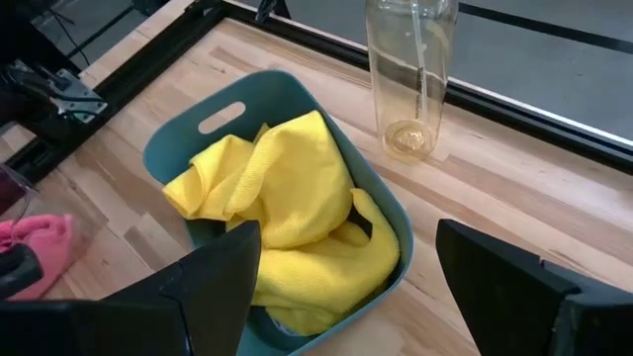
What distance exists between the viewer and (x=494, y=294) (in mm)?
77

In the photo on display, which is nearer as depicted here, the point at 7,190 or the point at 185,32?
the point at 7,190

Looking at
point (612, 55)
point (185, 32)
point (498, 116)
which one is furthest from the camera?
point (612, 55)

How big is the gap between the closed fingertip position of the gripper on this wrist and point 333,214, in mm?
219

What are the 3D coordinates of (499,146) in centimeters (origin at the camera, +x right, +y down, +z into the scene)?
(21.7, -3.9, 39.4)

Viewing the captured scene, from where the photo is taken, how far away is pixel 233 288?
0.08 metres

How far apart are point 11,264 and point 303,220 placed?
25.9cm

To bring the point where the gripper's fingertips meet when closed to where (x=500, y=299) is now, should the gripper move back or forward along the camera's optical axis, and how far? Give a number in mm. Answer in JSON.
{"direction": "back", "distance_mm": 34}

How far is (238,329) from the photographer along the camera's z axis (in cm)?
8.7

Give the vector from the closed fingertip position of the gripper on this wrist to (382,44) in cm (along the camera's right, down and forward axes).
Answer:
(3.9, -13.2, 16.1)

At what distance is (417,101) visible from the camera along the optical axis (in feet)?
1.02

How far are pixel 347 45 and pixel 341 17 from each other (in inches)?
65.47

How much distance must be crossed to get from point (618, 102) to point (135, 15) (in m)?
3.10

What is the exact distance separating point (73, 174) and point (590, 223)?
0.71m

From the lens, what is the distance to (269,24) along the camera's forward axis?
1.942ft

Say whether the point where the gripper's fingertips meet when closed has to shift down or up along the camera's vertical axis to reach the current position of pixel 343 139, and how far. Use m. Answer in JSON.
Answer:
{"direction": "up", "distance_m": 0.054}

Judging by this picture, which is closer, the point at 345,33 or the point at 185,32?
the point at 185,32

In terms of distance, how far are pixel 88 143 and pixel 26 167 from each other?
0.327 ft

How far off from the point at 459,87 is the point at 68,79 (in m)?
0.70

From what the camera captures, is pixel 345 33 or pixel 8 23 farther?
pixel 345 33

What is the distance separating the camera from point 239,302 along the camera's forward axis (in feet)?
0.29

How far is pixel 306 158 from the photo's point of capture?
301 mm

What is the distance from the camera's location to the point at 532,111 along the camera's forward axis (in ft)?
1.28

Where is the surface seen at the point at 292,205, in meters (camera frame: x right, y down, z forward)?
(-0.029, 0.025, 0.310)

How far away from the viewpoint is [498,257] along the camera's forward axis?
0.08 metres

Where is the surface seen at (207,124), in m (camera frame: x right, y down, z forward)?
(-0.141, -0.067, 0.392)

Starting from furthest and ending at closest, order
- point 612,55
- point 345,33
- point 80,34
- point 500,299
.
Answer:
point 80,34 > point 345,33 > point 612,55 > point 500,299
